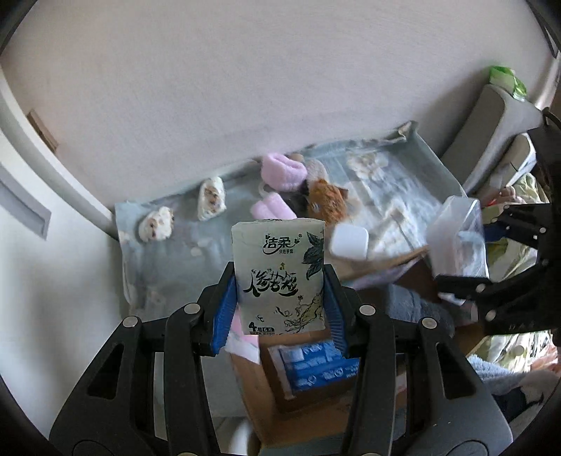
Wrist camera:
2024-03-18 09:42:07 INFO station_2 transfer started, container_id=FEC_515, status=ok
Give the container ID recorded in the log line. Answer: FEC_515
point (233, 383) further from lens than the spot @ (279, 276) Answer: Yes
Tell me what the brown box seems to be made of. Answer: Cardboard
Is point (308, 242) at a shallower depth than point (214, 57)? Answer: Yes
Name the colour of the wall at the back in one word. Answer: White
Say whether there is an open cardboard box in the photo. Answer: Yes, there is.
